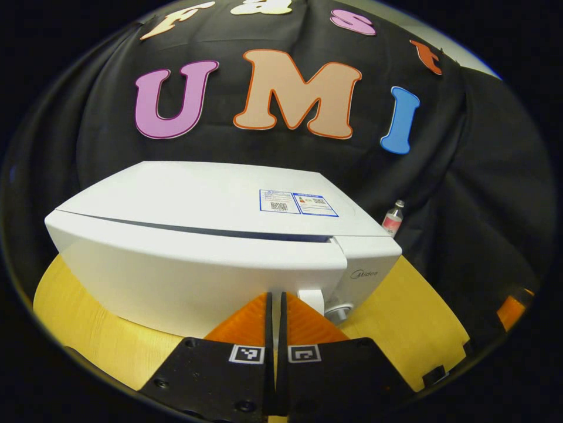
### I'd like to know which is nearer the camera: point x=265, y=296 or point x=394, y=330.
Point x=265, y=296.

### Which lies at the greater depth: point x=360, y=170 or point x=356, y=268?
Point x=360, y=170.

### how far between point x=186, y=255 and point x=394, y=330
Answer in cm. Roughly is fine.
42 cm.

### Along the viewing direction, how far away is point x=295, y=255 in cm? Roughly is fine.
13 cm.

### how far is point x=227, y=241 from point x=360, y=170 in real life
Answer in cm. Roughly is fine.
56 cm.

